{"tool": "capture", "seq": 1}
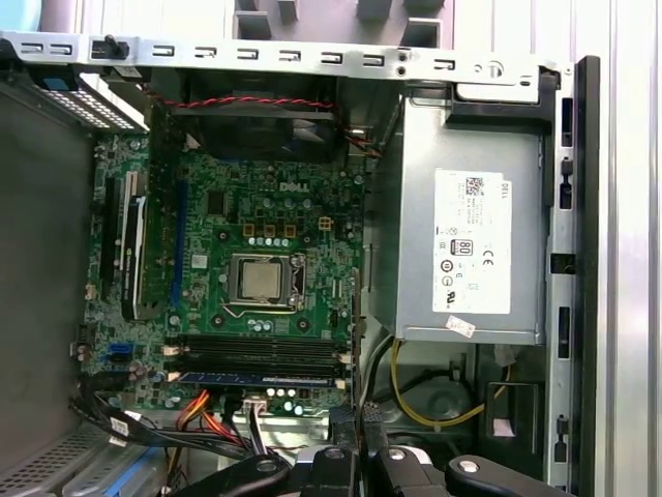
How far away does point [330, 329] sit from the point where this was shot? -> 362 millimetres.
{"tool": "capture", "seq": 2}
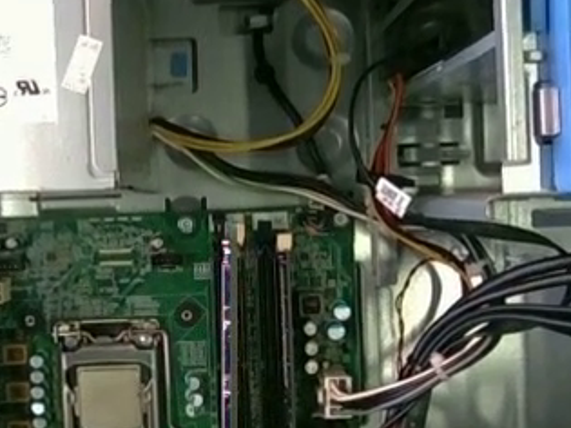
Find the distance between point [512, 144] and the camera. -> 199 millimetres.
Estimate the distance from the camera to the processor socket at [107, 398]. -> 329 millimetres.
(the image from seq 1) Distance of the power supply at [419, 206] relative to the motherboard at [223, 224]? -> 200 millimetres.
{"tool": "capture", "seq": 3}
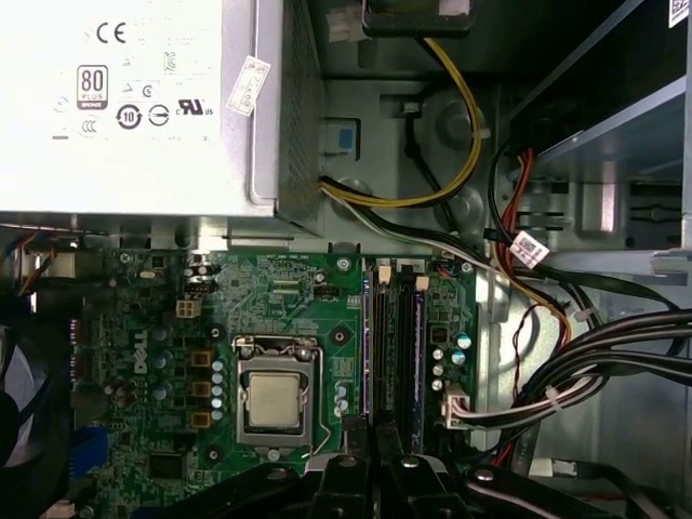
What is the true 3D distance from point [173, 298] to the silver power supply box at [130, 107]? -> 163 millimetres.
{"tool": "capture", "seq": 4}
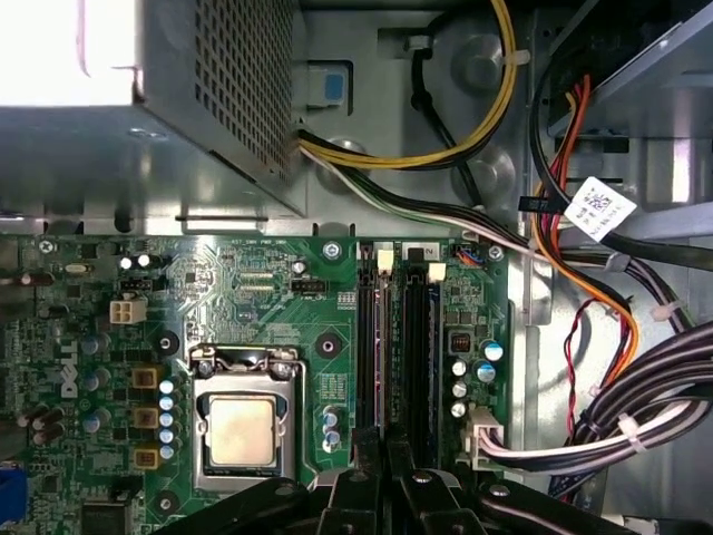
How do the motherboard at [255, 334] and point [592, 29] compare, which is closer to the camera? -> Point [592, 29].
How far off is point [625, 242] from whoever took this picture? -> 122 millimetres.
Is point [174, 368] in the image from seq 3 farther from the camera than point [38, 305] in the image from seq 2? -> No.
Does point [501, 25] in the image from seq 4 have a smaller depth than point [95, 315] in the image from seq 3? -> Yes.
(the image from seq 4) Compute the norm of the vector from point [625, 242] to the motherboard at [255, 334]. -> 148 millimetres.
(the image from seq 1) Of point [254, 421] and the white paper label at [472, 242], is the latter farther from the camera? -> No.
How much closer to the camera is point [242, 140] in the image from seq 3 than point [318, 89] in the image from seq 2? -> 239 millimetres.
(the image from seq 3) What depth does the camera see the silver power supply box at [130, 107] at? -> 115 millimetres.
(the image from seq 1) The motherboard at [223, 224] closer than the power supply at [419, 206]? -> No.
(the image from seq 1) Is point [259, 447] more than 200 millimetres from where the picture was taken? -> Yes.
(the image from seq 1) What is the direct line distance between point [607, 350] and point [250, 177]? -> 367 millimetres.
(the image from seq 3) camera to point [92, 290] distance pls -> 244 millimetres.
